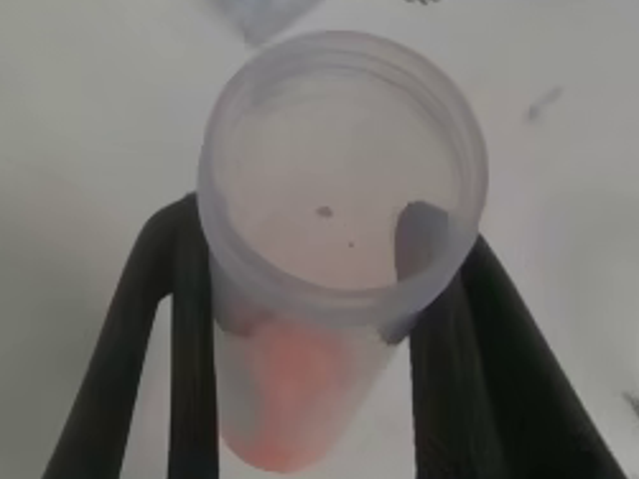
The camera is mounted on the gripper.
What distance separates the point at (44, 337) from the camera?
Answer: approximately 25.0 cm
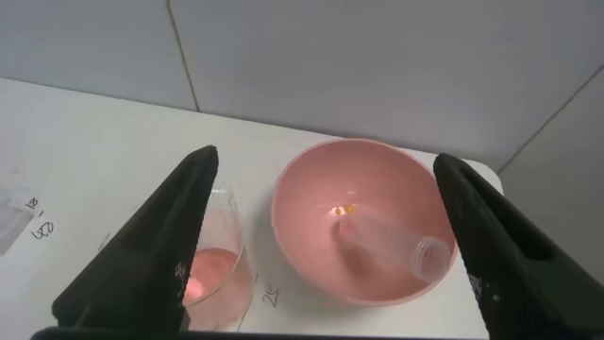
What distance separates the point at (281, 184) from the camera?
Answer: approximately 25.8 cm
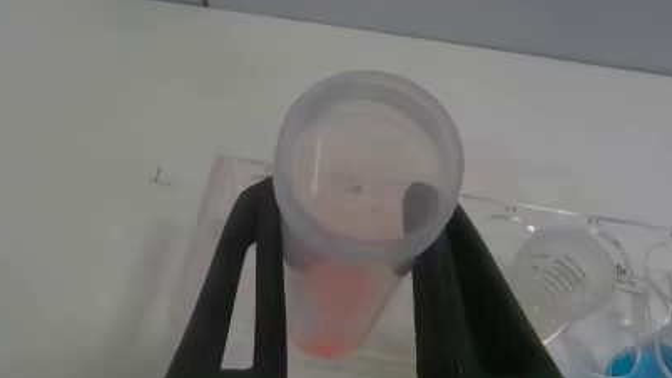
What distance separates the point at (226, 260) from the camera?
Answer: approximately 10.3 cm
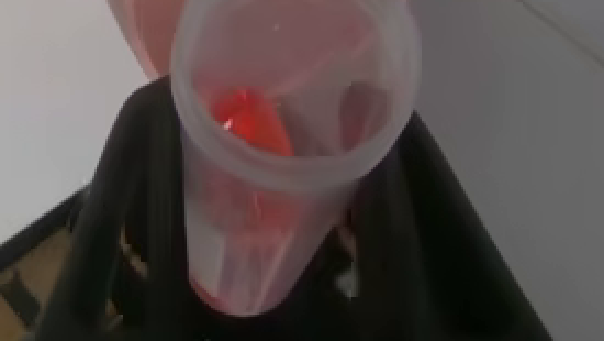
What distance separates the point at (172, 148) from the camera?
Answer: approximately 10.7 cm
